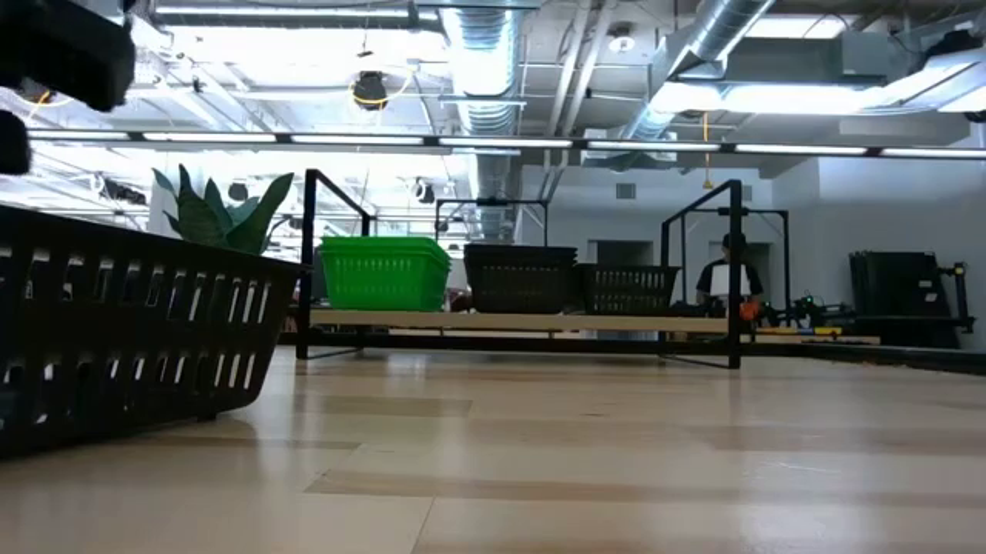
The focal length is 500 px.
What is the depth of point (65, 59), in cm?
29.1
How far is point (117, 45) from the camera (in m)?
0.295
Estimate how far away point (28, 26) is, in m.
0.275
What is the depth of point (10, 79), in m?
0.296
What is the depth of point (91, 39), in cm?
28.5
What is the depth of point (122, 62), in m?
0.304
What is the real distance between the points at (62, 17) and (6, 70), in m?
0.049
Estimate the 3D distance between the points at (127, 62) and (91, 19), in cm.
2.7
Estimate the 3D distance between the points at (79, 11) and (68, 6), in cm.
0.5
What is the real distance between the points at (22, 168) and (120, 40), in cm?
12.0
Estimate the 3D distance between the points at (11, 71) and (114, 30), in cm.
6.3
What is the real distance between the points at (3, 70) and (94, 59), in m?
0.054
